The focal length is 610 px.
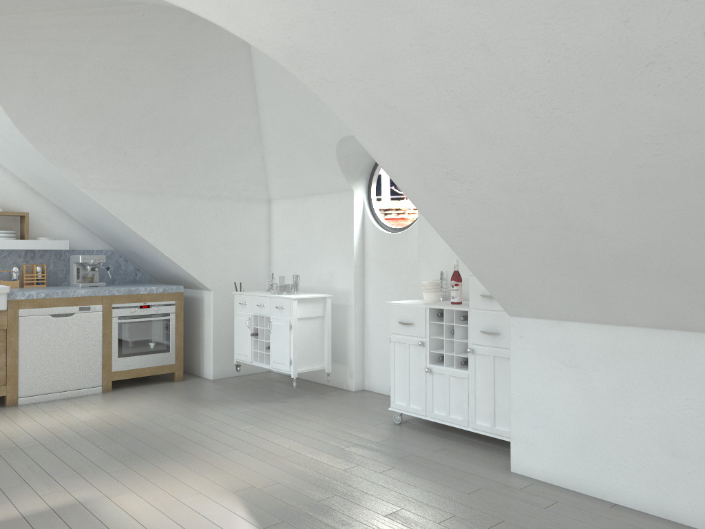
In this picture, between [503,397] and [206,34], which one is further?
[206,34]

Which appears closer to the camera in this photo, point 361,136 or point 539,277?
point 361,136

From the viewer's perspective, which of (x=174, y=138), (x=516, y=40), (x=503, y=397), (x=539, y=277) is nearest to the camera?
(x=516, y=40)

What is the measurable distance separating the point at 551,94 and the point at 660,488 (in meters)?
2.08

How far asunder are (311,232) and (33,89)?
276 cm

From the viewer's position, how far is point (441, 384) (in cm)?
425

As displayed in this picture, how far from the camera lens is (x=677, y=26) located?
5.44 feet

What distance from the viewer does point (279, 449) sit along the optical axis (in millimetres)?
3996

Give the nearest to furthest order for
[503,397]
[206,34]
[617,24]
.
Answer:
[617,24] < [503,397] < [206,34]

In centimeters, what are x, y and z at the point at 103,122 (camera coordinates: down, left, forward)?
(-103, 206, 505)

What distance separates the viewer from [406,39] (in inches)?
84.5

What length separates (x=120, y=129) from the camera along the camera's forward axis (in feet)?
17.0

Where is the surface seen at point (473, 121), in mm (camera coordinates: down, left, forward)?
(-478, -464, 2343)

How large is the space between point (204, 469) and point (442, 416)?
5.34 ft

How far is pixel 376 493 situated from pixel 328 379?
7.56 feet

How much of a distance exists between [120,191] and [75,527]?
11.3ft

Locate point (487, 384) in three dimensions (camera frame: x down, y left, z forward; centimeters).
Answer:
(90, -87, 396)

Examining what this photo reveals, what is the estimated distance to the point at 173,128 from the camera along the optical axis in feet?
17.6

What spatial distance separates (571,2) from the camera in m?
1.74

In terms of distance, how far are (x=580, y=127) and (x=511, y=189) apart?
50 centimetres

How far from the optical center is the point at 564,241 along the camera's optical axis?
2.72m

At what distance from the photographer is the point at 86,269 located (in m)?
6.11

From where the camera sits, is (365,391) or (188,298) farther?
(188,298)
